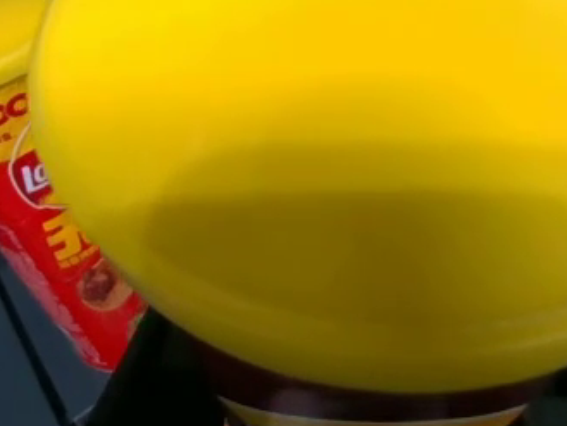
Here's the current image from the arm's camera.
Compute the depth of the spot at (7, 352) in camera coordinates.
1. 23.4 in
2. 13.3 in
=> 2
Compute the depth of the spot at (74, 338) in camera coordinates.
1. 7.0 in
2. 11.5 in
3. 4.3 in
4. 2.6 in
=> 2
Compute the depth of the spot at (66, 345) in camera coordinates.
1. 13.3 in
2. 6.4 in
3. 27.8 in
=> 1
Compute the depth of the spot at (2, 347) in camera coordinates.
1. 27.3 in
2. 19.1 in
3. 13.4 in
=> 3
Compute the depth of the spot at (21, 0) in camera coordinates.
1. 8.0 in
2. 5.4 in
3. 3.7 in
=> 1
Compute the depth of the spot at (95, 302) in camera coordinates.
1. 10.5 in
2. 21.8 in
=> 1
